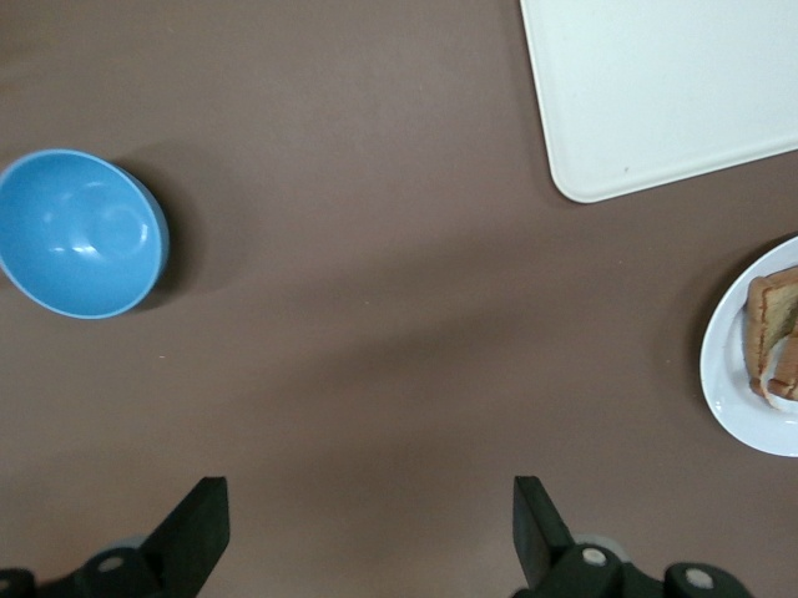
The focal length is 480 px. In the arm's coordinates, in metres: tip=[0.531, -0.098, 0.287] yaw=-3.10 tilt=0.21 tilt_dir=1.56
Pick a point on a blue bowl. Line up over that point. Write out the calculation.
Blue bowl: pixel (84, 233)
Spot straight below the gripper: (394, 279)
Offset right in the image ≈ -0.269 m
Offset up in the image ≈ 0.050 m
Image right, in the arm's axes = (cos(yaw), sin(yaw)) = (cos(-3.10), sin(-3.10)) = (-0.999, -0.042)
Image up, in the arm's axes = (-sin(yaw), cos(yaw)) = (0.042, -0.999)
Move = offset right · image right + offset up · image up = -0.269 · (-0.999, -0.042) + 0.050 · (0.042, -0.999) = (0.271, -0.039) m
Goal = tip + move = (0.531, -0.098) + (0.271, -0.039) = (0.802, -0.137) m
Length of the move = √(0.271² + (-0.039)²) = 0.274 m
Already lined up (within 0.02 m)? 0.274 ≥ 0.02, so no
